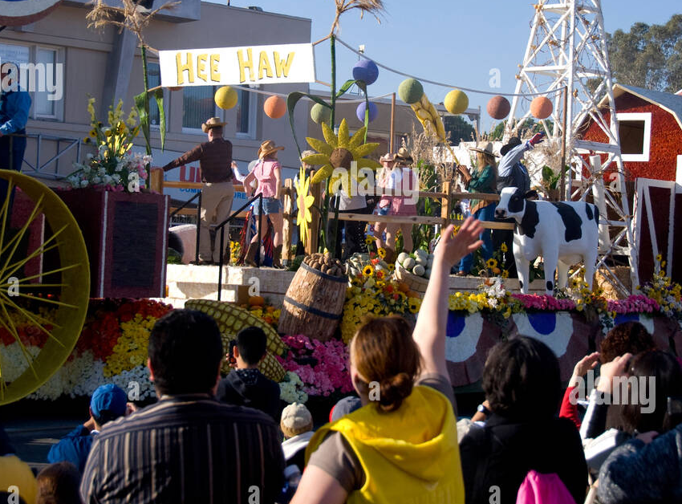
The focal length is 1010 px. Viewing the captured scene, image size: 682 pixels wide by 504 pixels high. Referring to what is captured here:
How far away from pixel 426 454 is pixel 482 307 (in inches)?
374

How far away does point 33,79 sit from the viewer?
22497 mm

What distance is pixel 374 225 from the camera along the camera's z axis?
15.9m

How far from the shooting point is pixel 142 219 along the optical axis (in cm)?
978

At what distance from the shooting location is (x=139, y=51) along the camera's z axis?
23838 millimetres

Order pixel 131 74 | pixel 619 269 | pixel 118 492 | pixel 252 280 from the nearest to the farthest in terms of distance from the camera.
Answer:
pixel 118 492 < pixel 252 280 < pixel 619 269 < pixel 131 74

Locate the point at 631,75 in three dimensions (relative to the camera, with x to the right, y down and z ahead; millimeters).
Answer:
(17201, -10488, 59308)

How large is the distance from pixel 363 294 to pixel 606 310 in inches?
179

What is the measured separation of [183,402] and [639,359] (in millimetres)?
1972

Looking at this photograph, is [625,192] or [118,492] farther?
[625,192]

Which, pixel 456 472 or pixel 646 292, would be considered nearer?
pixel 456 472

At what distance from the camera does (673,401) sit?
4.13 metres

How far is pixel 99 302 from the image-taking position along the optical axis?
34.2ft

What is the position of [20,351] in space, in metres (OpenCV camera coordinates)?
(-2.90, 0.90, 9.33)

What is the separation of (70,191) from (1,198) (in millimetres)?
952

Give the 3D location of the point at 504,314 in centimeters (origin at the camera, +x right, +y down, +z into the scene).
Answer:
(205, 78, 1271)

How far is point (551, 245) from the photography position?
14.4m

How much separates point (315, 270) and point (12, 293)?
131 inches

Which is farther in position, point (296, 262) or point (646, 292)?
point (646, 292)

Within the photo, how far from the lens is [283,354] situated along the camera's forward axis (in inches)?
407

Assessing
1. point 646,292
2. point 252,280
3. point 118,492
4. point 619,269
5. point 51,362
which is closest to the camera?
point 118,492

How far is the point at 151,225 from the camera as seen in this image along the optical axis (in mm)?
9862

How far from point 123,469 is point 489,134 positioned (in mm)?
25016
